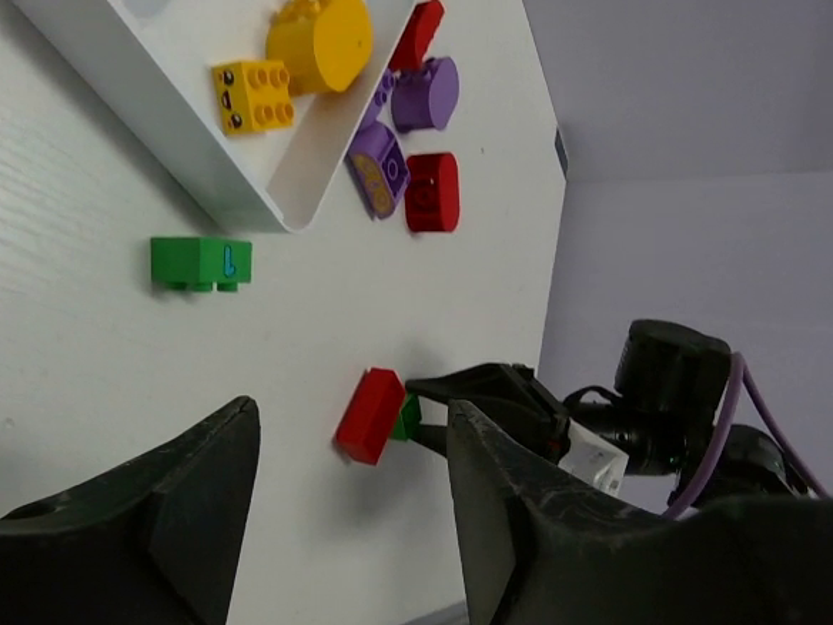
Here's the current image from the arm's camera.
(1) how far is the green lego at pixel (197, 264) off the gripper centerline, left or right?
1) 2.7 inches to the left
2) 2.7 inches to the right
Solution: 1) 2.7 inches to the left
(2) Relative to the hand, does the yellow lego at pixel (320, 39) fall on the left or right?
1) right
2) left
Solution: 2) left
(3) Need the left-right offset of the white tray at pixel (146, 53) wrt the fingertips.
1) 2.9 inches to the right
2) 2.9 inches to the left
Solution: 2) 2.9 inches to the left
